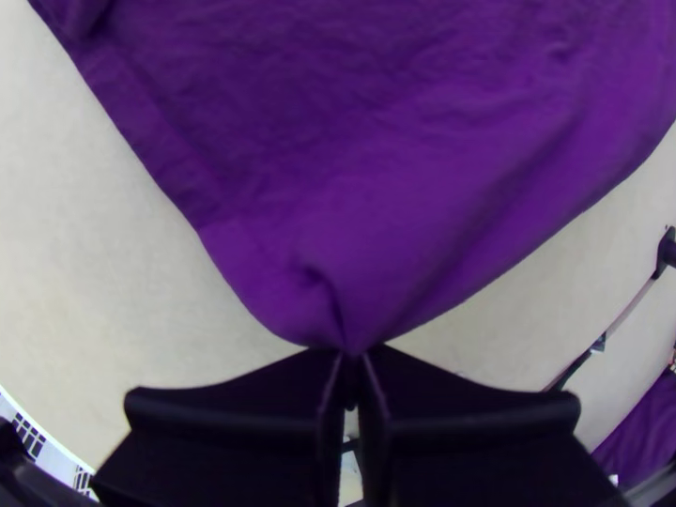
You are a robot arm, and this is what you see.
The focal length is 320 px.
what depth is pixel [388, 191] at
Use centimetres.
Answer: 13 centimetres
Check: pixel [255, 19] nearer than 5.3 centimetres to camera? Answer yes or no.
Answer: No
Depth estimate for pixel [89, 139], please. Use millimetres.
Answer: 108 millimetres
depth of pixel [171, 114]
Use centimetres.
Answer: 11 centimetres
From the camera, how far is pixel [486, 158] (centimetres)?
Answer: 13 centimetres
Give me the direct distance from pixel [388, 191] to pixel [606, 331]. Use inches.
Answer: 11 inches
